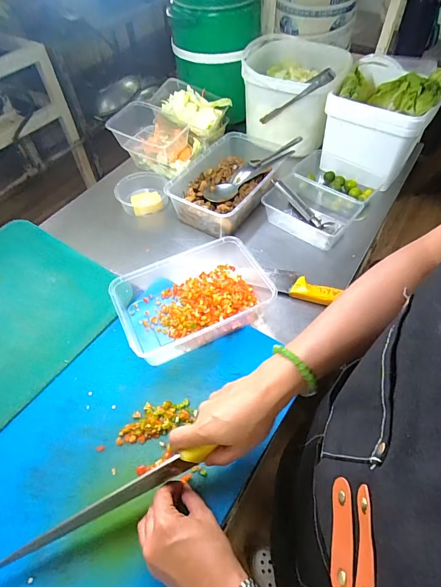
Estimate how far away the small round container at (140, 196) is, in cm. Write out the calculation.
Opposite edges: (114, 196), (167, 196)
Physical size ~ 11.4 cm
Size in the image = 167 - 114 = 53 px
Focal length ~ 350 px
Distance = focal length * physical size / size in the image = 350 * 11.4 / 53 = 75.3 cm
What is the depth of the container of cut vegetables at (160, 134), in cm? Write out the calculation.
Opposite edges: (144, 170), (227, 99)
Physical size ~ 26.0 cm
Size in the image = sqrt((227 - 144)**2 + (170 - 99)**2) = 109 px
Distance = focal length * physical size / size in the image = 350 * 26.0 / 109 = 83.5 cm
